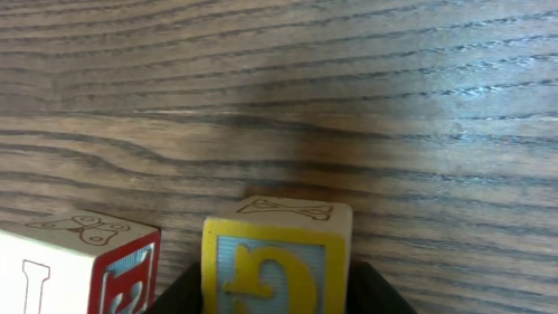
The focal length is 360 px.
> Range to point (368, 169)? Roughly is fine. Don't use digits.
ten centimetres
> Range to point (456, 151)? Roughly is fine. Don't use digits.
nine centimetres
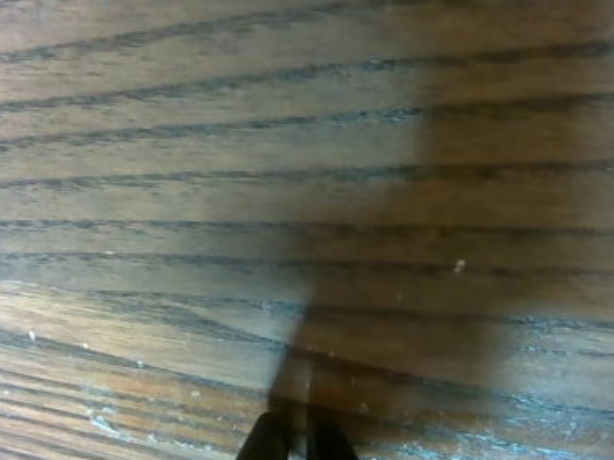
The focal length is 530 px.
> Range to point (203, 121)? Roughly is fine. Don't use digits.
eight centimetres
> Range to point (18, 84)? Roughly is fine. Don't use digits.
eight centimetres
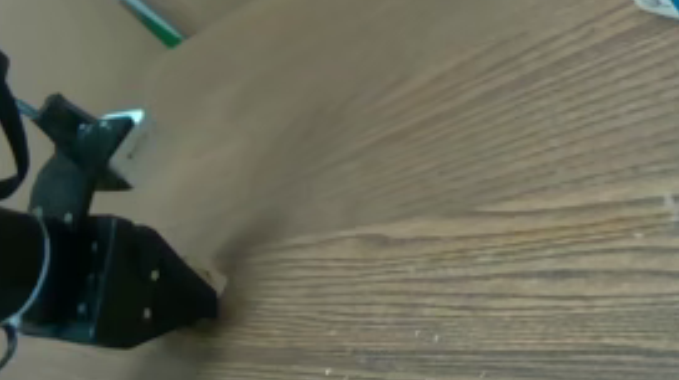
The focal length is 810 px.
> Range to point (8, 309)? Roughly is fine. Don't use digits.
forty centimetres
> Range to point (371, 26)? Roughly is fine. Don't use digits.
sixty-one centimetres
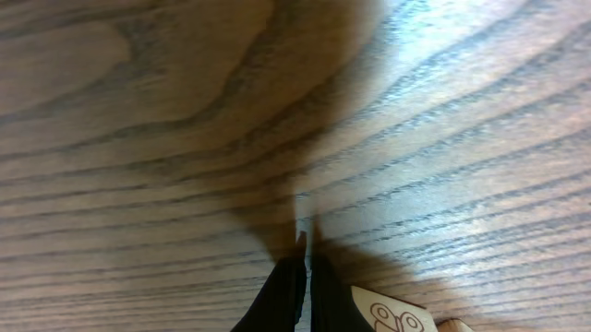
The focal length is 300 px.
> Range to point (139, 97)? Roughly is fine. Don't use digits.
seven centimetres
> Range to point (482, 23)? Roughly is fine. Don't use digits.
six centimetres
